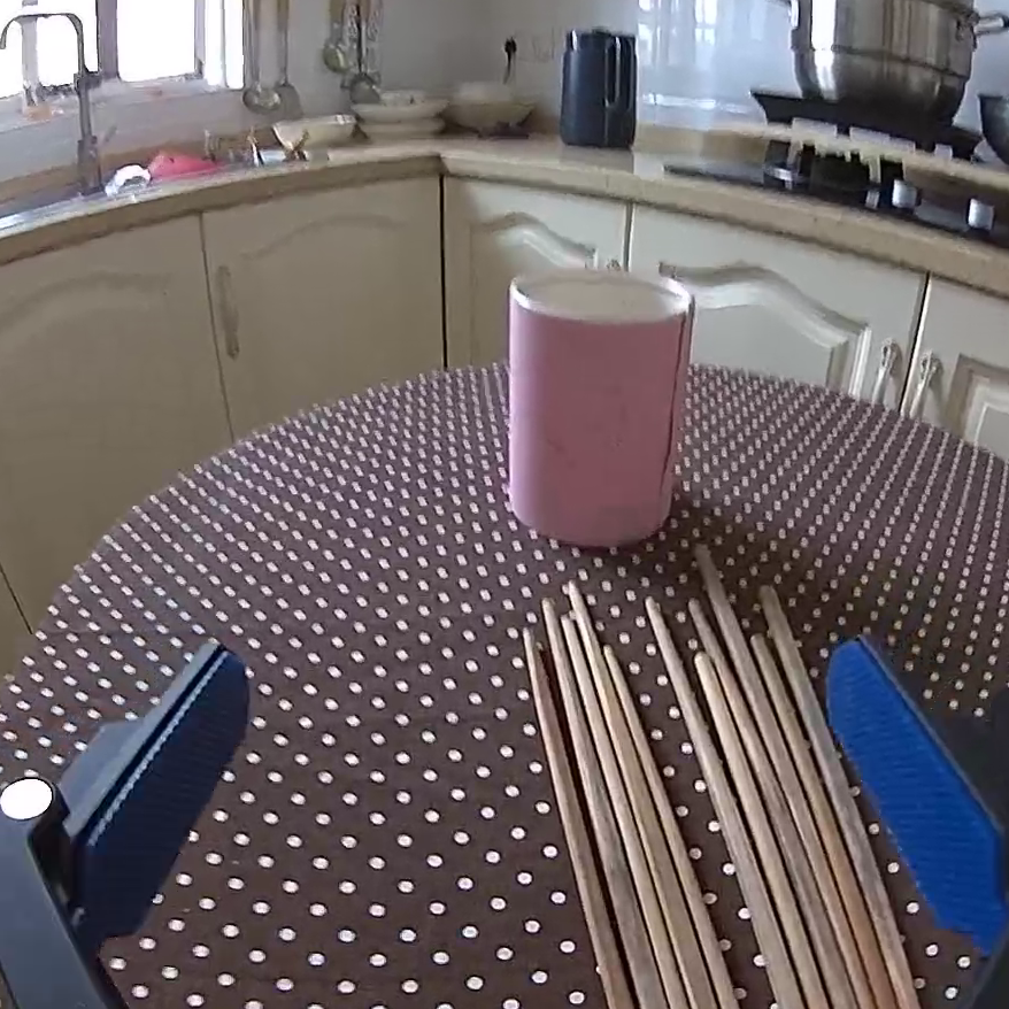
Question: Who's closer to the camera, the pink cup at (597,339) or the tap at (85,79)?
Answer: The pink cup

Question: Looking at the pink cup at (597,339), how wide is it? Use inches.
Answer: 3.1 inches

Question: How far from the camera would you say the steel pot at (884,23) is? Use inches.
Answer: 29.5 inches

Question: What's the span of the pink cup at (597,339) along its longest direction? Use inches.
Answer: 5.4 inches

